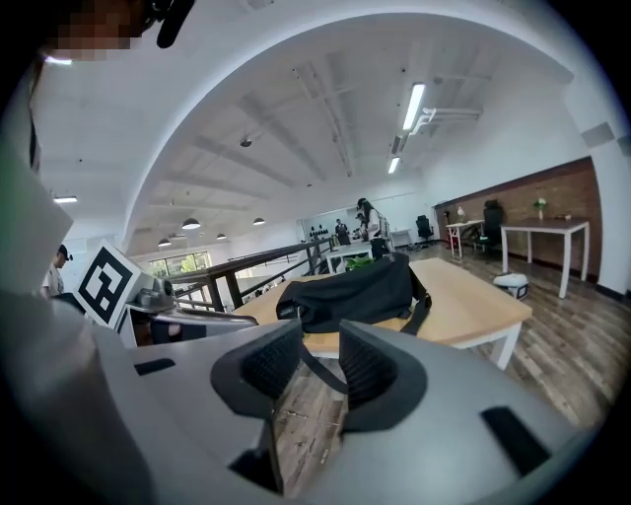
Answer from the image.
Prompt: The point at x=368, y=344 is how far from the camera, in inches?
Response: It's 2.9in away.

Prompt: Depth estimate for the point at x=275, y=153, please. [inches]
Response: Roughly 142.8in from the viewpoint.

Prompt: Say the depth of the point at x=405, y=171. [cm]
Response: Close to 492.0cm.

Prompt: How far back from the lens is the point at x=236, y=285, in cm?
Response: Close to 92.7cm.

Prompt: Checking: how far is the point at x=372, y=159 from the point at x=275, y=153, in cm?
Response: Straight line: 324.0cm.

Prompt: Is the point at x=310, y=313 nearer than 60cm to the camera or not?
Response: Yes.

